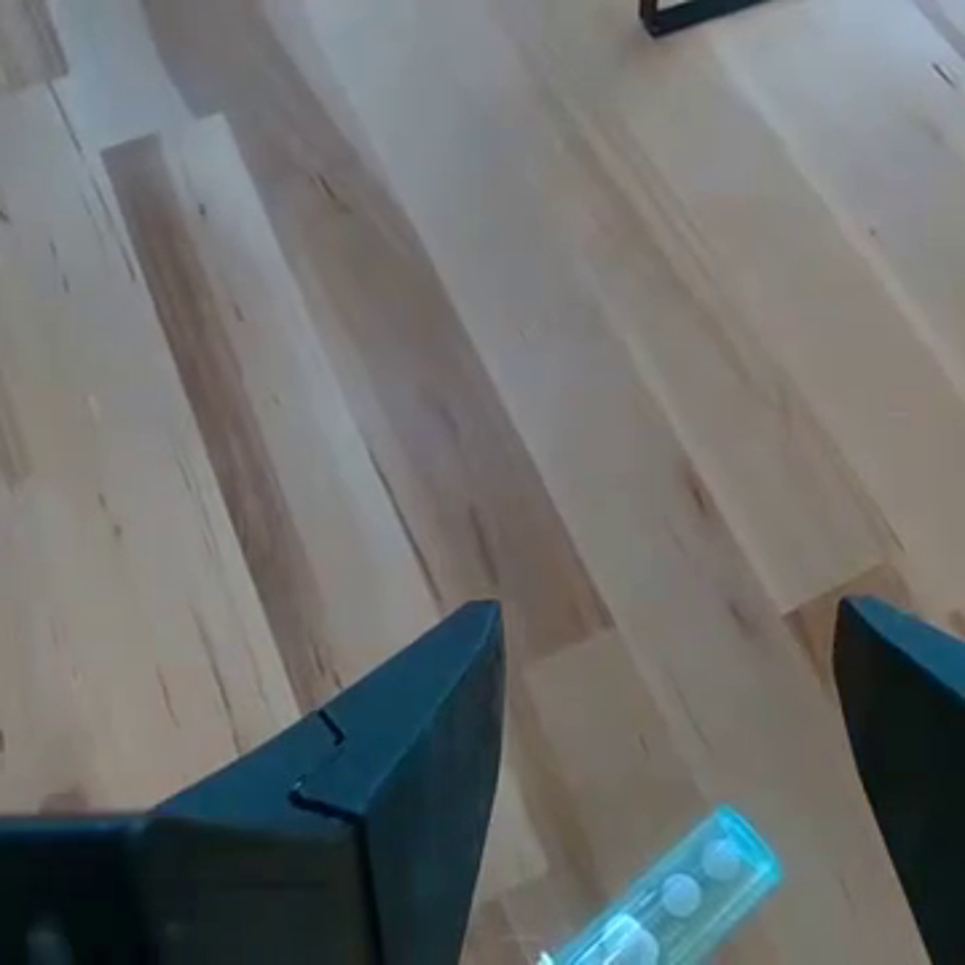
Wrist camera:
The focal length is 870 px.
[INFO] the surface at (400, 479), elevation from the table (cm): 0.0
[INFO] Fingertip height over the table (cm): 13.7
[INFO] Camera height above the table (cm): 24.4
